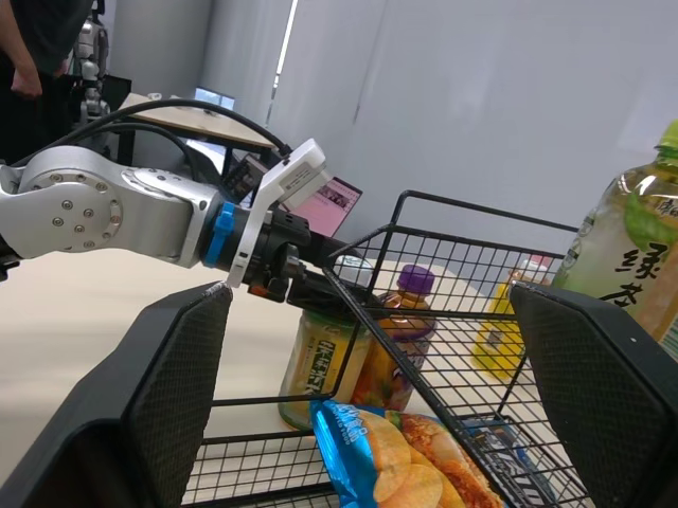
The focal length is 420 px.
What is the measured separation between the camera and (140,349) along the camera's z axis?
0.065 m

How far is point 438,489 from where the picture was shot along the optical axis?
23.2cm

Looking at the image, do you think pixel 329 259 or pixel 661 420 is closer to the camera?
pixel 661 420

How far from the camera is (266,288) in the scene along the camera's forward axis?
0.998 ft

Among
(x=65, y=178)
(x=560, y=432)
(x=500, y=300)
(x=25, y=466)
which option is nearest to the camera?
(x=25, y=466)

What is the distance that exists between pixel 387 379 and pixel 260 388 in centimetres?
12.1

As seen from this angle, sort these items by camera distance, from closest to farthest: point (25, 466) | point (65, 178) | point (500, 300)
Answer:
point (25, 466) < point (65, 178) < point (500, 300)

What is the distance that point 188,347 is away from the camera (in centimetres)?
7.3

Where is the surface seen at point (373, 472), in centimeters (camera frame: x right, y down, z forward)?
(1.8, 12.5, 23.9)

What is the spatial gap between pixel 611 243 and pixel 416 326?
17.3 cm

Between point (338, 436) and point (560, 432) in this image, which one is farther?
point (338, 436)

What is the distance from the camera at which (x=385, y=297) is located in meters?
0.355

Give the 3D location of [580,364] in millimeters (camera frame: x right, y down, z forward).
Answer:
(43, 20, 74)

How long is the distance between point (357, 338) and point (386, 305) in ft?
0.122

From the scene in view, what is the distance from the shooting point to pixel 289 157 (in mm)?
297

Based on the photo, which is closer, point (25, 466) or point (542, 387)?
point (25, 466)

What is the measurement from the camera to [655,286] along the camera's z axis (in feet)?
0.654

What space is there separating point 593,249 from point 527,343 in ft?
0.507

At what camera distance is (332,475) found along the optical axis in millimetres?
245

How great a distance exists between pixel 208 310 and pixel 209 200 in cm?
21.2

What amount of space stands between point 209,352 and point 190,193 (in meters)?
0.218

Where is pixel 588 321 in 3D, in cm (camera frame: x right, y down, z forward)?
(4.3, 1.1, 7.3)

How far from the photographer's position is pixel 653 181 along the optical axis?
20.4cm
